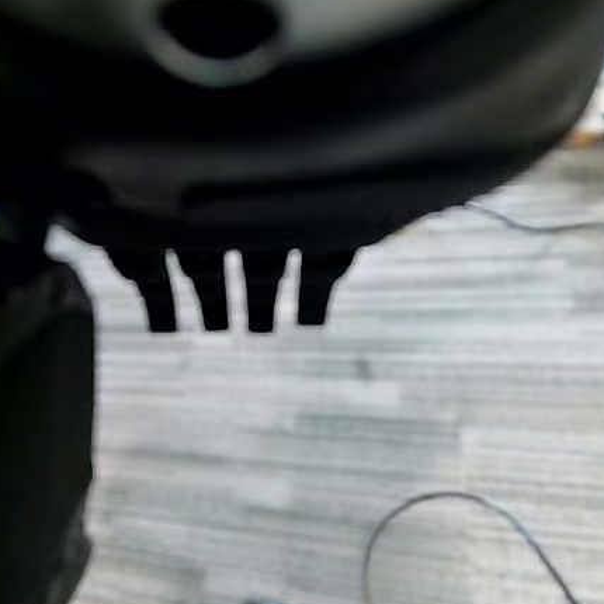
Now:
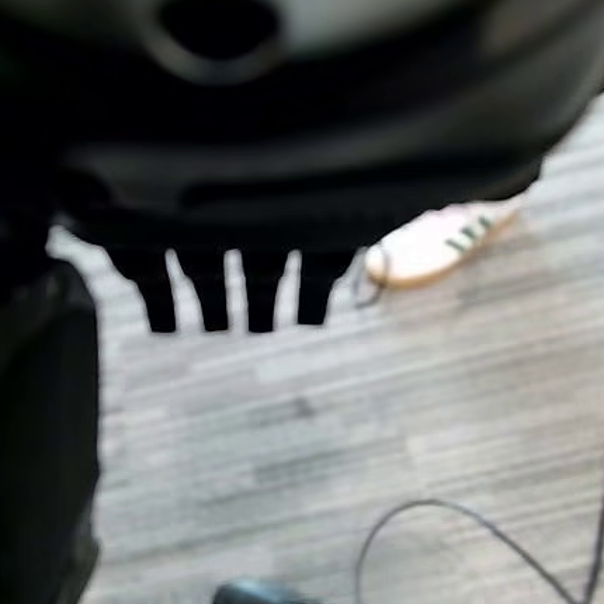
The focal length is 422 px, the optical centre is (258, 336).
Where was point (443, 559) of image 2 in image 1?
[460, 547]
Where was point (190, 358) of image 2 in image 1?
hidden
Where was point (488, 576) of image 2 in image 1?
[502, 578]
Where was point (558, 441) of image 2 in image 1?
out of view
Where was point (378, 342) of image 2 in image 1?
[461, 325]
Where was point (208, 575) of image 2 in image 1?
[236, 488]
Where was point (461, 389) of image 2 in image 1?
[536, 394]
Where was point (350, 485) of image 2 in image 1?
[389, 452]
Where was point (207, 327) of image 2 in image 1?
on the gripper
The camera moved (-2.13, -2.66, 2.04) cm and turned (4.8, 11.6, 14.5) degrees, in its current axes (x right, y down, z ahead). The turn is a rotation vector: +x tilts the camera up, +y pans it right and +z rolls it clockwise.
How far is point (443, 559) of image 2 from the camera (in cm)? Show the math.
Same point in image 1: (460, 547)
Lens distortion: small
Without the rotation = (460, 547) rotated by (-4.8, -11.6, -14.5) degrees = (417, 527)
Shift in y = 527 - 559 = -32 px
Pixels from centre = 527 - 336 = 191 px
Depth = (focal length * move down - pixels from centre * move ahead) / shift = (422 * (-2.66) - 191 * 2.04) / (-32) = (-1122.52 - 389.64) / (-32) = -1512.16 / (-32) = 47.3 cm
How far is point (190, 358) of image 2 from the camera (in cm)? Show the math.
Same point in image 1: hidden, so can't triangulate
Estimated depth: about 63.4 cm
